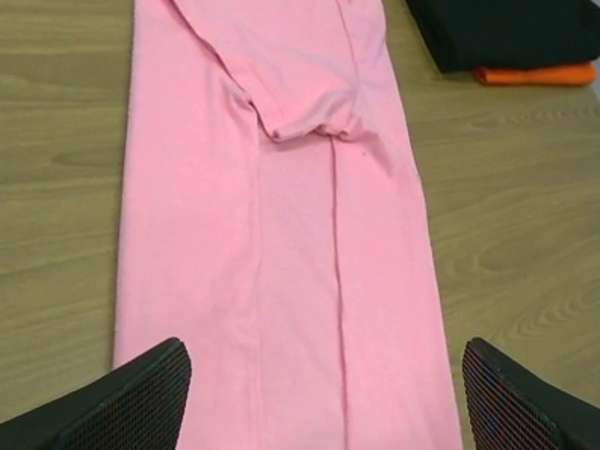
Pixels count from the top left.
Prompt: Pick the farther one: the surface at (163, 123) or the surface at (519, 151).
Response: the surface at (519, 151)

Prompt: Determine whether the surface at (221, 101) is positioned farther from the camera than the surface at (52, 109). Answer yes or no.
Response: yes

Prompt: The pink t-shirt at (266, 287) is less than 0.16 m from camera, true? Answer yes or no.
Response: no

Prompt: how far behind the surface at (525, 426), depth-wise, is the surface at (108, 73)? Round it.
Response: about 0.34 m

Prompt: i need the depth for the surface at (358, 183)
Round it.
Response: about 0.50 m

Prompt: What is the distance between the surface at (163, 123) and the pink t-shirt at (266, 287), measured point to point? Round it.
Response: about 0.14 m

